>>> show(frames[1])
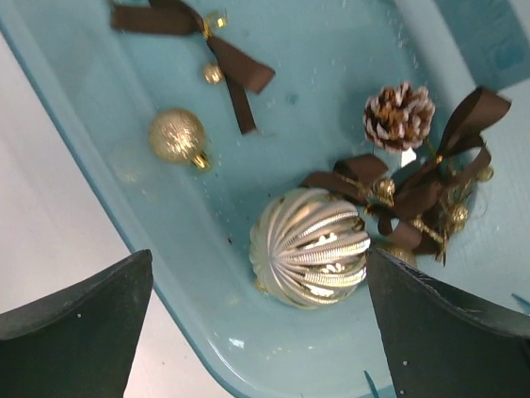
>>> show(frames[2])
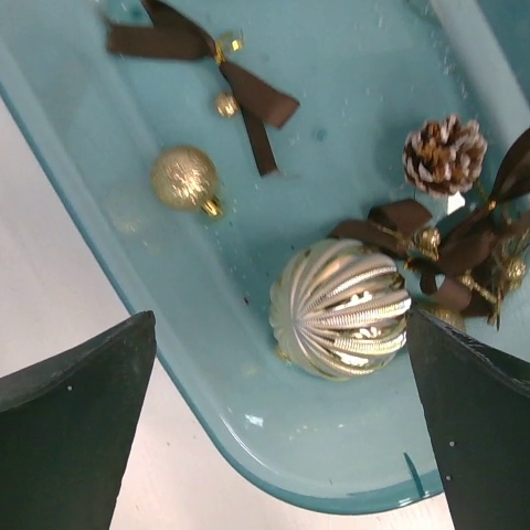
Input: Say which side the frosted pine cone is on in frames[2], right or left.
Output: right
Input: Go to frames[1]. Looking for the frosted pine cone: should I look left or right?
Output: right
